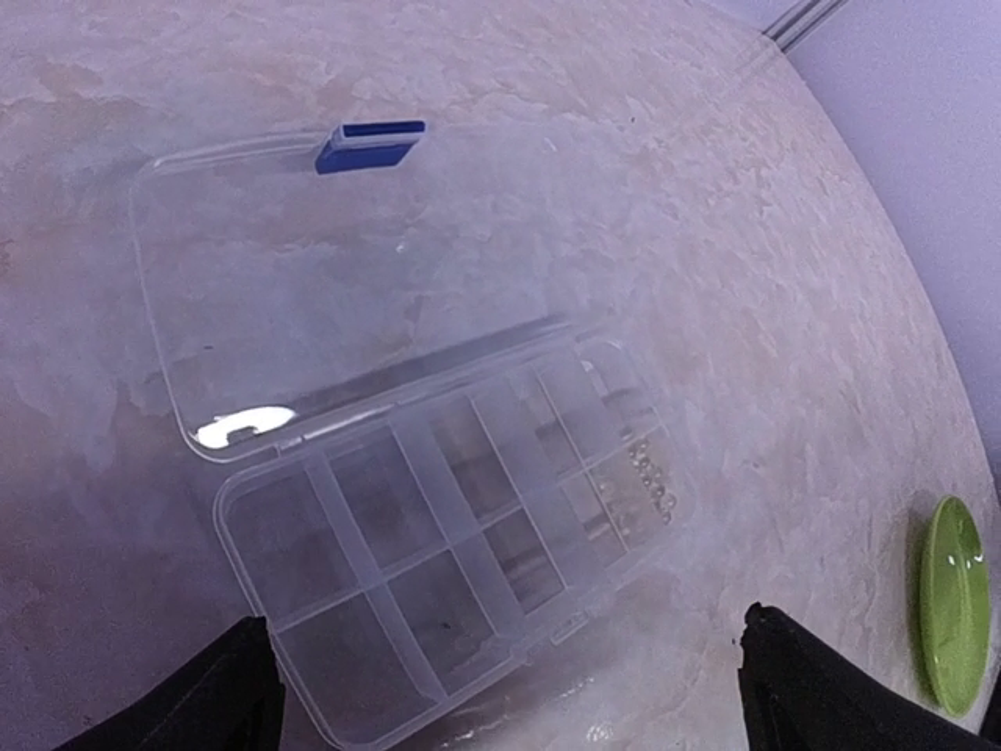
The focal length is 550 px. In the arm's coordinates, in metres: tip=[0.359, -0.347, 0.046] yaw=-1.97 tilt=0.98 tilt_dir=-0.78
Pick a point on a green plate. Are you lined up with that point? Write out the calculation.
Green plate: at (954, 567)
Where the gripper would land, going straight down: (433, 641)
Gap right in the picture: about 0.374 m
Gap up in the picture: about -0.003 m
Picture right, in the arm's axes = (cos(yaw), sin(yaw)) = (cos(-1.97), sin(-1.97)) = (-0.389, -0.921)
Picture up, in the arm's axes = (-sin(yaw), cos(yaw)) = (0.921, -0.389)
Move = gap right * picture right + gap up * picture up = 0.374 * (-0.389, -0.921) + (-0.003) * (0.921, -0.389) = (-0.148, -0.343) m
Goal = tip + move = (0.359, -0.347) + (-0.148, -0.343) = (0.211, -0.690) m
Length of the move = sqrt((-0.148)^2 + (-0.343)^2) = 0.374 m
Lined up (within 0.02 m)? 0.374 >= 0.02, so no
